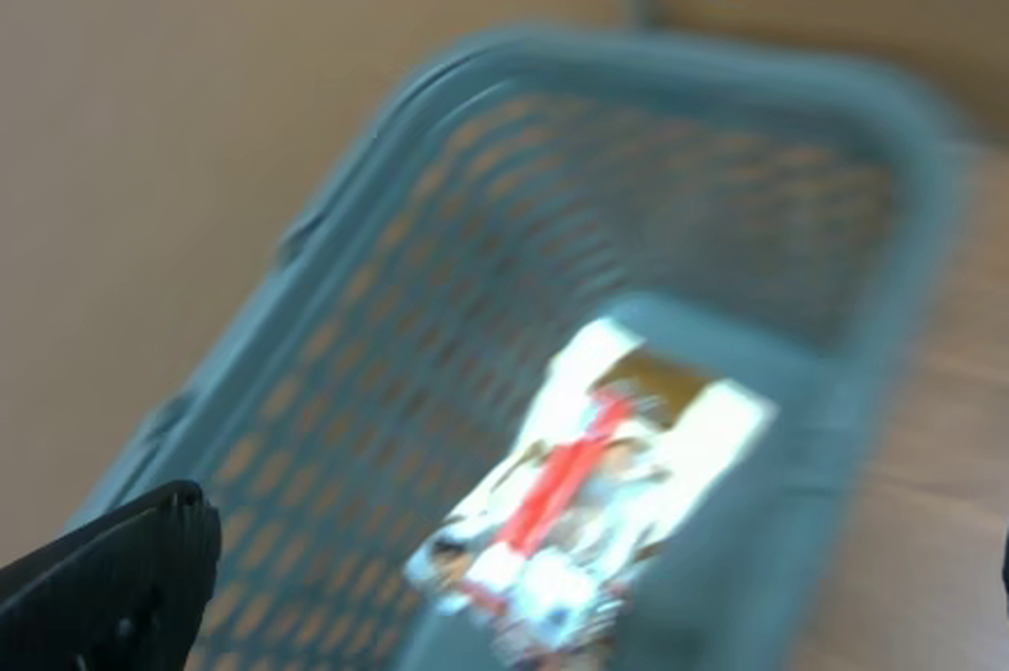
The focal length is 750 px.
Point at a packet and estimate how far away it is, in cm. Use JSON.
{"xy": [640, 428], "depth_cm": 51.6}
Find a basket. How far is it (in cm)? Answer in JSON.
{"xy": [686, 187], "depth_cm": 43.3}
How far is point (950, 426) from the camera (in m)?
0.495
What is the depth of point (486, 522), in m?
0.517
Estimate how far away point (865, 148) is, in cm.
31.5
